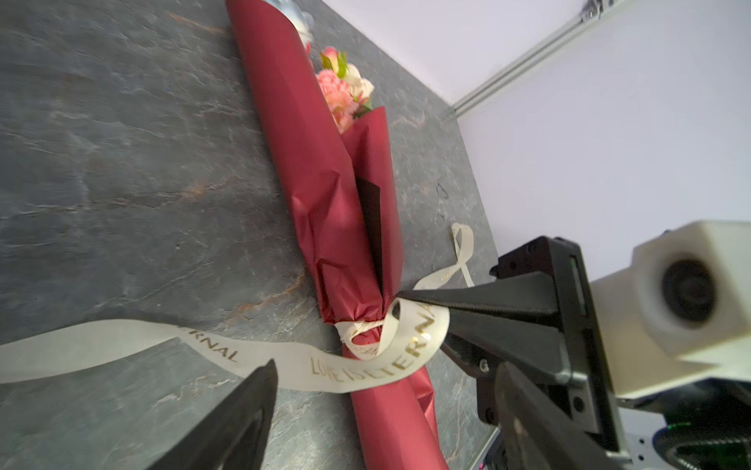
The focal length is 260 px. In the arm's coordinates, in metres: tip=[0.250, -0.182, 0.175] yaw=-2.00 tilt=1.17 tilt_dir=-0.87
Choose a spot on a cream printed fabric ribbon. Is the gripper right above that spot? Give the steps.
Cream printed fabric ribbon: at (87, 345)
Where the gripper would land: (219, 390)
Offset right in the image ≈ -0.078 m
Offset up in the image ≈ 0.021 m
Image right, in the arm's axes = (cos(yaw), sin(yaw)) = (cos(-2.00), sin(-2.00)) = (-0.416, -0.909)
Image up, in the arm's axes = (-sin(yaw), cos(yaw)) = (0.909, -0.416)
Move = offset right * image right + offset up * image up = -0.078 * (-0.416, -0.909) + 0.021 * (0.909, -0.416) = (0.052, 0.062) m
New position = tip + move = (0.250, -0.182) + (0.052, 0.062) = (0.302, -0.120) m
Distance to move = sqrt(0.052^2 + 0.062^2) = 0.081 m
Lined up (within 0.02 m)? 0.081 >= 0.02, so no
